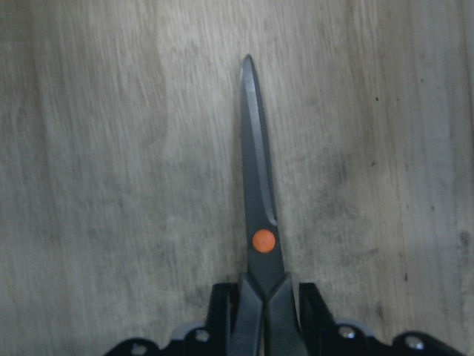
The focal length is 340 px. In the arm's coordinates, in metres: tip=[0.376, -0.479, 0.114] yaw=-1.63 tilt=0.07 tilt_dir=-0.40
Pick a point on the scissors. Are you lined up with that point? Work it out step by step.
Scissors: pixel (254, 308)
Going straight down, the gripper lands at: (264, 303)
Offset right in the picture ≈ -0.005 m
Offset up in the picture ≈ 0.003 m
Picture right, in the arm's axes = (cos(yaw), sin(yaw)) = (cos(-1.63), sin(-1.63)) = (-0.059, -0.998)
Picture up, in the arm's axes = (-sin(yaw), cos(yaw)) = (0.998, -0.059)
Move = offset right * picture right + offset up * picture up = -0.005 * (-0.059, -0.998) + 0.003 * (0.998, -0.059) = (0.003, 0.005) m
New position = tip + move = (0.376, -0.479) + (0.003, 0.005) = (0.379, -0.474) m
Distance to move = sqrt(0.003^2 + 0.005^2) = 0.006 m
Lined up (within 0.02 m)? 0.006 < 0.02, so yes
